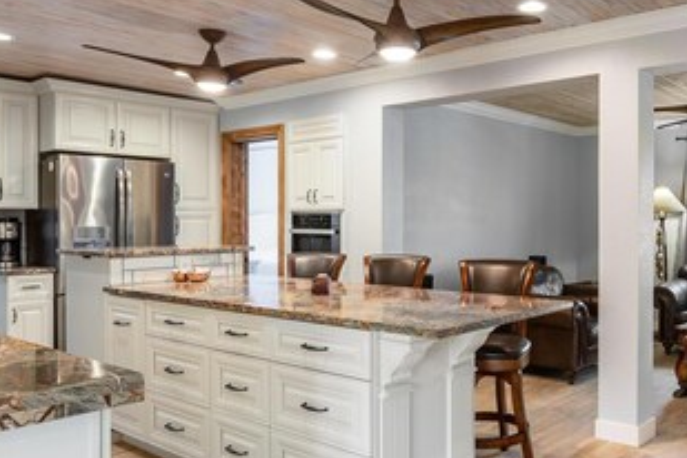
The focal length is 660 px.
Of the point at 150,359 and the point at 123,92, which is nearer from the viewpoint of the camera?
the point at 150,359

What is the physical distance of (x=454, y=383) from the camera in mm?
2783

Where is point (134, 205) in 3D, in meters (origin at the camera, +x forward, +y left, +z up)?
(6.25, 1.72, 0.20)

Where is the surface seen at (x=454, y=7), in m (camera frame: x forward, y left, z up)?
(3.63, -0.63, 1.23)

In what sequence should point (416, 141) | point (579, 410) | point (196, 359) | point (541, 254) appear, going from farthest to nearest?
point (541, 254) → point (416, 141) → point (579, 410) → point (196, 359)

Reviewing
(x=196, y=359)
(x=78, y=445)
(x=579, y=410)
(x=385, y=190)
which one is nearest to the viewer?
(x=78, y=445)

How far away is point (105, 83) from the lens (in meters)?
6.16

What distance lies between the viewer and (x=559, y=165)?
7911 mm

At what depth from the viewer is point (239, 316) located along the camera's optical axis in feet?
10.3

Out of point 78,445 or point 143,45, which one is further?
point 143,45

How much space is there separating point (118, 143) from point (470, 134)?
3218 mm

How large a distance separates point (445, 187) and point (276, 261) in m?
1.74

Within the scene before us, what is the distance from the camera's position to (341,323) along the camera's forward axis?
255 cm

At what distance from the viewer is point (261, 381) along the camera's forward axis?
3.03 m

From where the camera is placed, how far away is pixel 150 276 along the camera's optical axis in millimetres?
4551

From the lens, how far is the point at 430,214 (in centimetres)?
630

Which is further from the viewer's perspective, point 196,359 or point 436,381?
point 196,359

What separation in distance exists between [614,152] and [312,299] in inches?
76.3

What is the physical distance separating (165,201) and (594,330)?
3.96 m

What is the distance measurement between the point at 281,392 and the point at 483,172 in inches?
176

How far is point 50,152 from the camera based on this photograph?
19.9 feet

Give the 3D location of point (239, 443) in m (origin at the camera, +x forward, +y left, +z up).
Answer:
(3.18, 0.44, -0.97)

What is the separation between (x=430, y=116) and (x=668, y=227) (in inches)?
123
